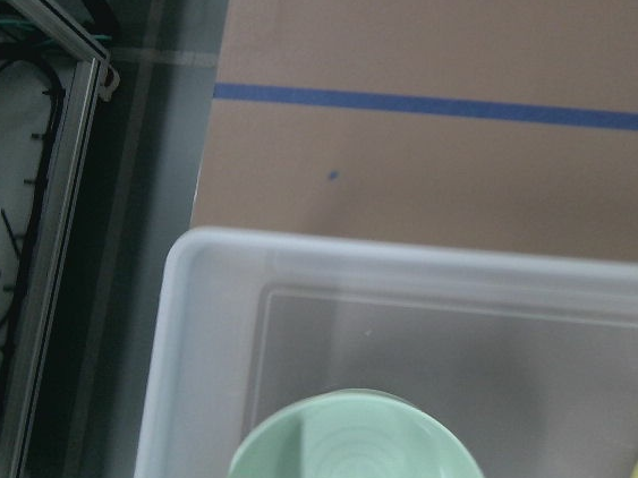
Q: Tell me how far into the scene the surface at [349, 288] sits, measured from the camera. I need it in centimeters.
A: About 28.9 centimeters
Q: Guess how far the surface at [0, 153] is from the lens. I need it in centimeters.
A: About 105.0 centimeters
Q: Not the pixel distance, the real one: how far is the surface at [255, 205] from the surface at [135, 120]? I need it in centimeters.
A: About 94.4 centimeters
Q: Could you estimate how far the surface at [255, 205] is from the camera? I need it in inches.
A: About 12.0 inches
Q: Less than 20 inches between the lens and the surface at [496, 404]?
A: Yep
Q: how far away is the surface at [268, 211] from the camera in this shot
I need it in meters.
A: About 0.303 meters
